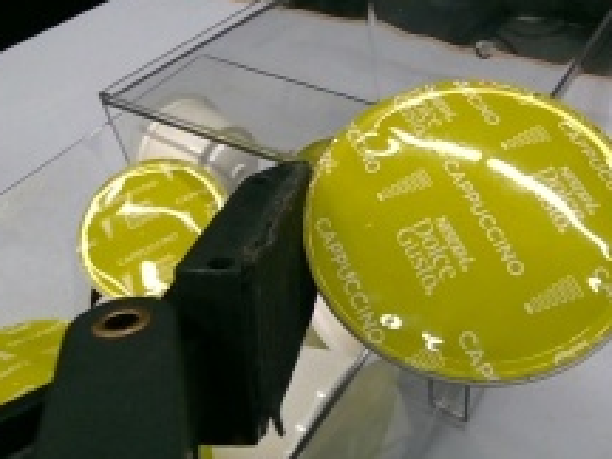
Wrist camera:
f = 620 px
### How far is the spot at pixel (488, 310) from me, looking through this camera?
around 74 mm

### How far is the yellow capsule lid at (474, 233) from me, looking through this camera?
around 78 mm

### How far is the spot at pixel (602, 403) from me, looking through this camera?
around 236 mm

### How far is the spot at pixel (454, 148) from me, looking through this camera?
around 85 mm

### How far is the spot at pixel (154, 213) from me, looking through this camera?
around 224 mm

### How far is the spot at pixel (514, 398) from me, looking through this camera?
around 245 mm

